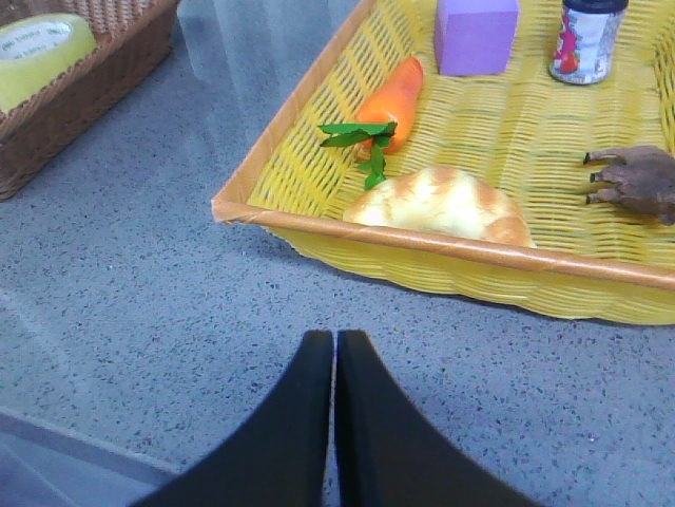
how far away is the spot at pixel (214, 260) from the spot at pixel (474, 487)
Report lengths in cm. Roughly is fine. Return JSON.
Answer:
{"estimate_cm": 31}
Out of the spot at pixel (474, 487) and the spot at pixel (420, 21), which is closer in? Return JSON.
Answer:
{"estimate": "spot at pixel (474, 487)"}
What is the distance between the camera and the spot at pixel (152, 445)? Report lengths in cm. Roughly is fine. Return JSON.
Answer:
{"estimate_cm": 26}
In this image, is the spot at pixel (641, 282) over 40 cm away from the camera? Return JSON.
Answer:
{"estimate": false}
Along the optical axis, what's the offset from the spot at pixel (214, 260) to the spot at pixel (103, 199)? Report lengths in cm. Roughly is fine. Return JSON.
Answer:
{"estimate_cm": 5}
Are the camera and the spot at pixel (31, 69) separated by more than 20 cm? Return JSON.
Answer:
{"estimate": true}
